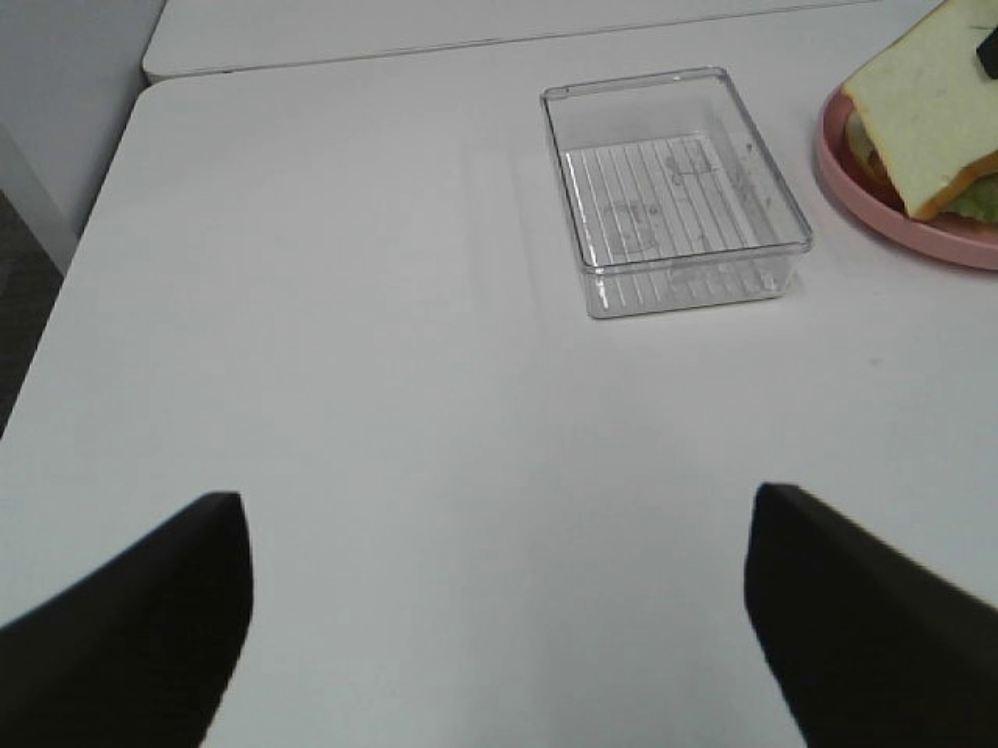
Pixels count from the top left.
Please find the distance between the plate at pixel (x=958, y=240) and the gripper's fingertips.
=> approx. 18 inches
